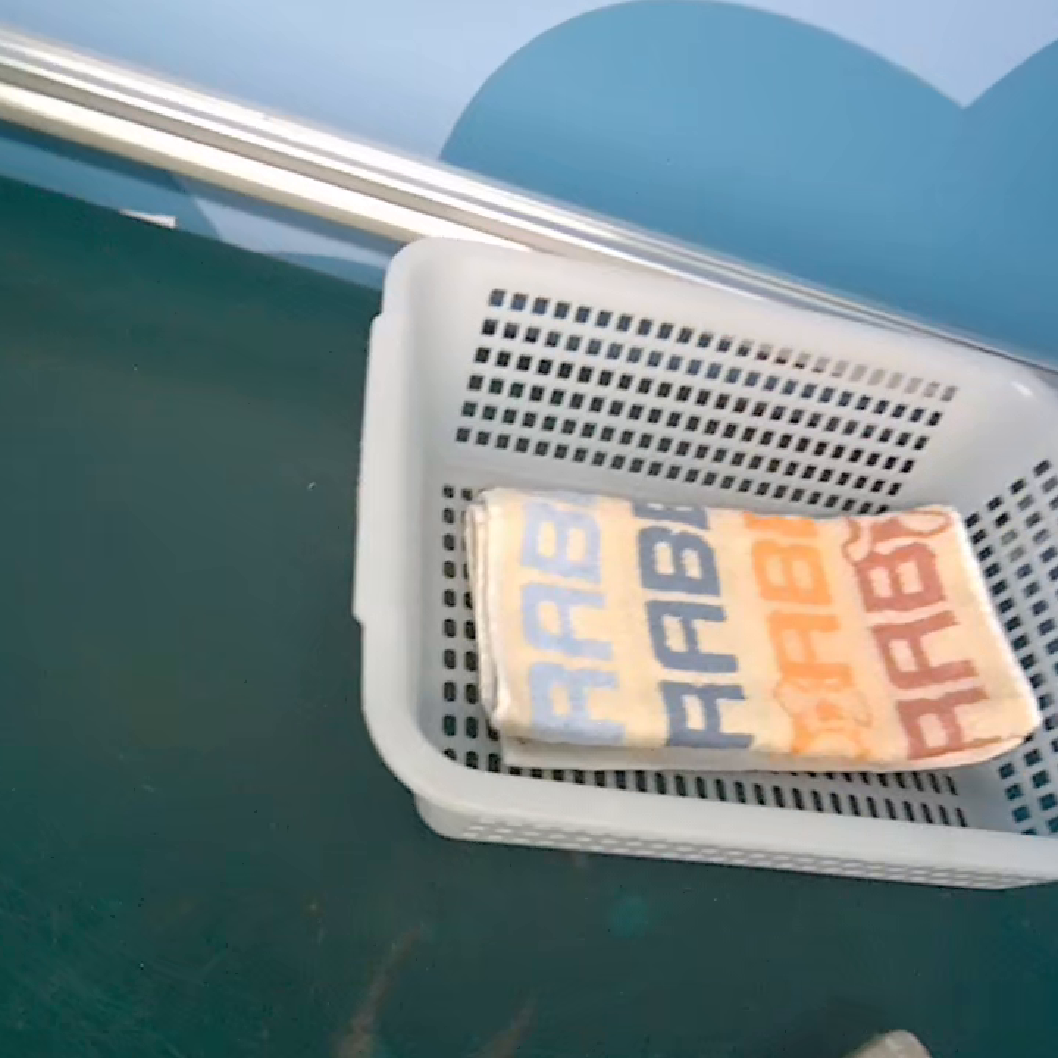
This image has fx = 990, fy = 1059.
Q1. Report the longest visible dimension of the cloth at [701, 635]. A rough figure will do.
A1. About 254 millimetres

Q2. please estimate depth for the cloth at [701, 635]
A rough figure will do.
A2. About 455 millimetres

